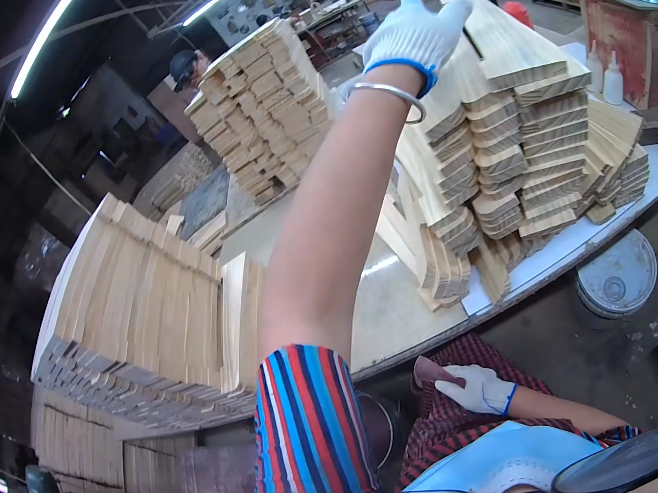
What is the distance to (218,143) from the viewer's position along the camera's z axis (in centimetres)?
81.2

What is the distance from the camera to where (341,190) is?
0.676 feet

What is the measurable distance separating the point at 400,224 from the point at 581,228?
35.6cm

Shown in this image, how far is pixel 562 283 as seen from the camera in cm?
90.0

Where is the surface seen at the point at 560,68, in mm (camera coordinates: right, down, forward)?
(194, -157, 169)

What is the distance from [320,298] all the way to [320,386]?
0.202ft

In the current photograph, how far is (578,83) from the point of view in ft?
0.55

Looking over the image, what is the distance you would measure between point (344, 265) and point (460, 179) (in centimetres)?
18.8

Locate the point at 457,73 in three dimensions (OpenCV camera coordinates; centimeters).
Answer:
(13.7, -19.4, 27.3)

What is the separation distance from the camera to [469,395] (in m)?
0.38

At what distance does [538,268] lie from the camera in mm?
415

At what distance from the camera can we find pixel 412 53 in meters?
0.20

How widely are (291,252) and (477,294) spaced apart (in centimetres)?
37.8

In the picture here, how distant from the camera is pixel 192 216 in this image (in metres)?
1.30

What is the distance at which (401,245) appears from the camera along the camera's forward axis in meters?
0.56

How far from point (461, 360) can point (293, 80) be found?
2.589 feet

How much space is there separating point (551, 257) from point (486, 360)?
22.9 cm

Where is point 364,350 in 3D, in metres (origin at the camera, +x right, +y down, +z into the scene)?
(0.061, 0.192, 0.530)
